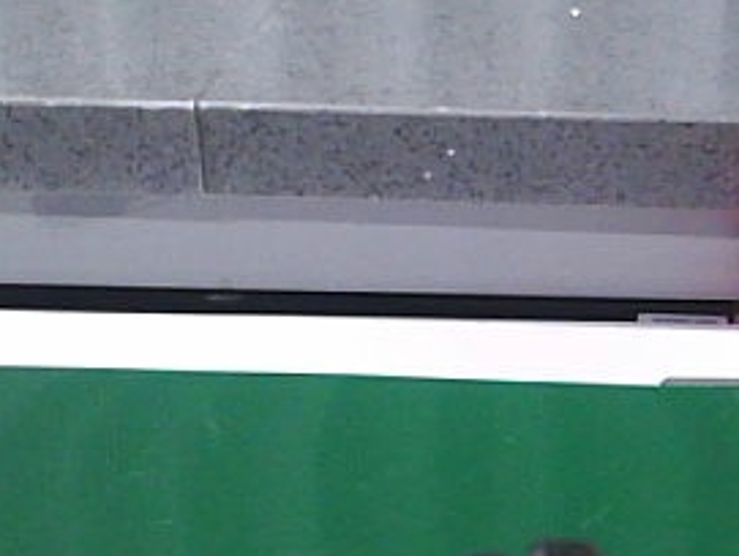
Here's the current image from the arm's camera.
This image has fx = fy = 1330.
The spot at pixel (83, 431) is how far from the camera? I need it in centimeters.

36.3

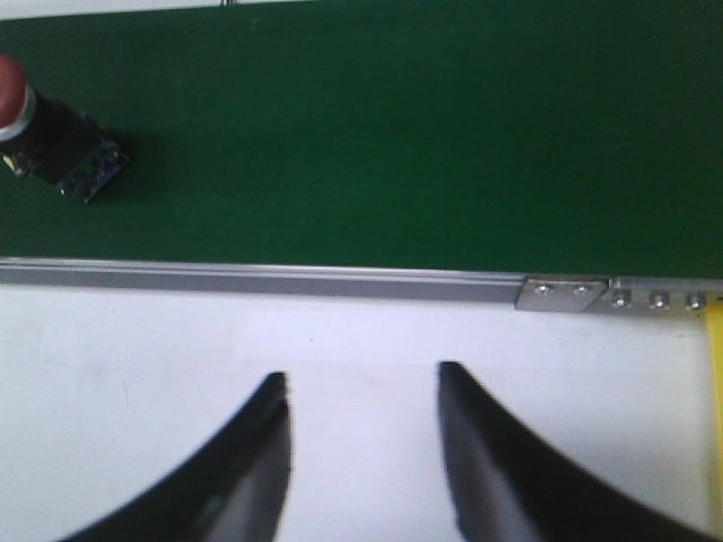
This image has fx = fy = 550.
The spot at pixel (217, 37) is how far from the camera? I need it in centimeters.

29.7

